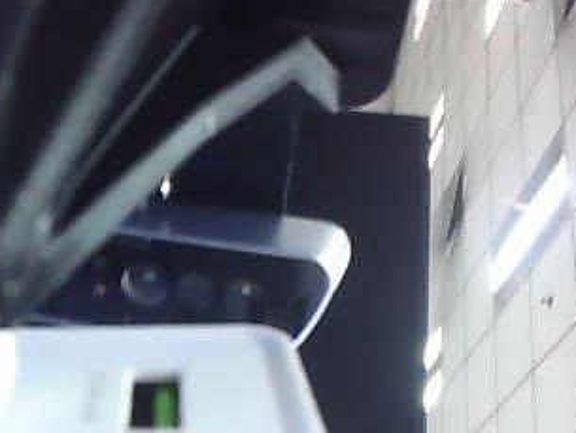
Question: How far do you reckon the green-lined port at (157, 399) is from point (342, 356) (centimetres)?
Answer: 41.5 centimetres

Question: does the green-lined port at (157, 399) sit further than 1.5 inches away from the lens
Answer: yes

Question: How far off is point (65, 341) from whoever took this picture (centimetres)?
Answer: 8.4 centimetres

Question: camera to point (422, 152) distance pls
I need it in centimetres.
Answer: 57.8 centimetres

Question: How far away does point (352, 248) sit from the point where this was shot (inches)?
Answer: 20.8 inches

